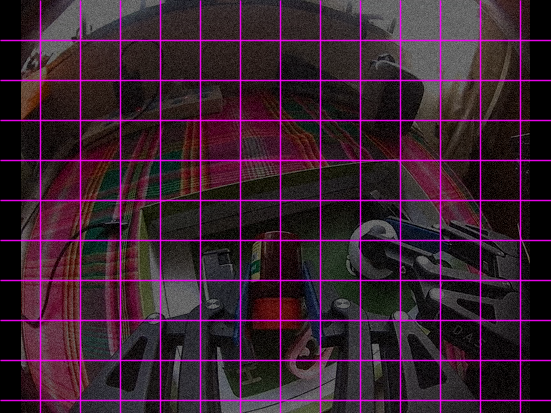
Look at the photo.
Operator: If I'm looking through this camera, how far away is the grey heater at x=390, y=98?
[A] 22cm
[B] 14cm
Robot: [A]
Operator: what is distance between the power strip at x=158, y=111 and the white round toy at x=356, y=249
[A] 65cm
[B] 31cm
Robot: [B]
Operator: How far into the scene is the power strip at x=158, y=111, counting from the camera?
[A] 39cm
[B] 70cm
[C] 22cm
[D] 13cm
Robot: [C]
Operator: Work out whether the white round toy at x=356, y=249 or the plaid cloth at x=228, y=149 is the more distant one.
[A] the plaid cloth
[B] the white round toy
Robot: [A]
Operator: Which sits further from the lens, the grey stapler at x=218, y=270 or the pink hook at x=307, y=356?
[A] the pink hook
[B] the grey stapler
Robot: [B]
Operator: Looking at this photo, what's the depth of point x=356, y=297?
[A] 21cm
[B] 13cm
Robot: [B]
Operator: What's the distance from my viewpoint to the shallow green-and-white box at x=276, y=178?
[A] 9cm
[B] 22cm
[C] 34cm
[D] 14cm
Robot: [D]
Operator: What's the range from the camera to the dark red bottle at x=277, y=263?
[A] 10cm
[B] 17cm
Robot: [A]
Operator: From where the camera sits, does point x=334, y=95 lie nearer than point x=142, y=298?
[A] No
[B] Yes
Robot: [A]
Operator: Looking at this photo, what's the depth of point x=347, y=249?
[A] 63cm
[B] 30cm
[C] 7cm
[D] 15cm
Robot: [D]
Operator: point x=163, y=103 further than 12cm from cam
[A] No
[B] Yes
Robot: [B]
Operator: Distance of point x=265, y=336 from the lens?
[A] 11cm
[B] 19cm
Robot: [A]
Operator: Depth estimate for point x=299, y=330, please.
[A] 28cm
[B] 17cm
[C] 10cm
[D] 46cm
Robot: [C]
